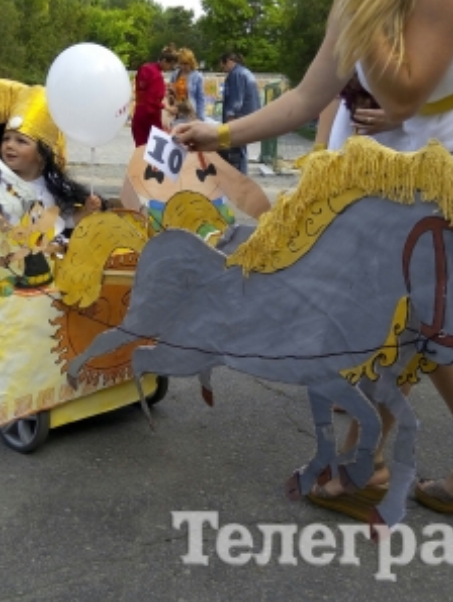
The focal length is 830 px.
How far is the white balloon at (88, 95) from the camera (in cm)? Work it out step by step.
Endpoints: (88, 42), (88, 146)
Actual span ≈ 33.5 cm
Apparent span = 146 - 42 = 104 px
Distance = focal length · actual span / apparent span = 830 · 33.5 / 104 = 267.4 cm
